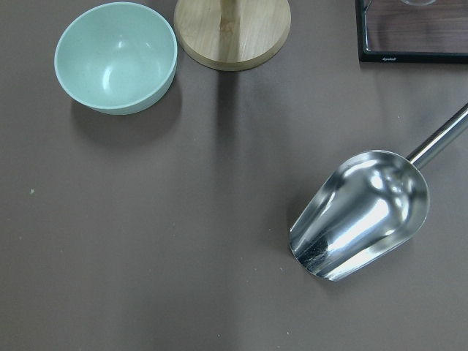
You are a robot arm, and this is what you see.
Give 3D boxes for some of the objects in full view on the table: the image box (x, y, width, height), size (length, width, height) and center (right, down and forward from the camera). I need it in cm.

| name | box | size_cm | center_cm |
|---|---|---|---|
| light green bowl | [54, 2, 123, 113] | [13.5, 12.9, 5.7] | [-12.8, -12.6, 39.5] |

